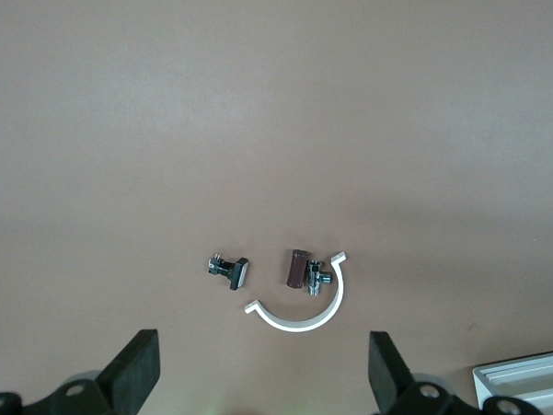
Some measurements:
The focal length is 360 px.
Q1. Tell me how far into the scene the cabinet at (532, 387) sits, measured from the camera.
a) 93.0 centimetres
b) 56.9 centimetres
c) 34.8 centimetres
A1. b)

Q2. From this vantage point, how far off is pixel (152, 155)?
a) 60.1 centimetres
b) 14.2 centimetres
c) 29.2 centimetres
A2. a)

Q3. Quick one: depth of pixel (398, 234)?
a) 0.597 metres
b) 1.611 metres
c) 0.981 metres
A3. a)

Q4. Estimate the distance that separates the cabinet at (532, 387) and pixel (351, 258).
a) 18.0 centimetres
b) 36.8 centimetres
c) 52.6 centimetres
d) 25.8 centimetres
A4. b)

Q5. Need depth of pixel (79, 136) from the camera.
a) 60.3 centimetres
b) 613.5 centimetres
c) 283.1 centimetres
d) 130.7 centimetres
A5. a)

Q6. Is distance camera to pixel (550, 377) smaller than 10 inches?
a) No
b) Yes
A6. a)

